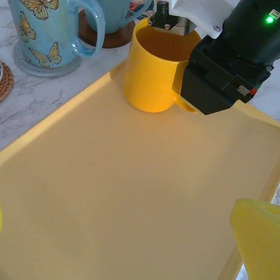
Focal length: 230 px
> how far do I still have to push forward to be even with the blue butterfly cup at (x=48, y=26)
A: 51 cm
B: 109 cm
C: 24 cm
C
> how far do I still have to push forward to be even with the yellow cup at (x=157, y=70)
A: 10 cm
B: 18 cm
B
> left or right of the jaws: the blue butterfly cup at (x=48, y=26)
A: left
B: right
A
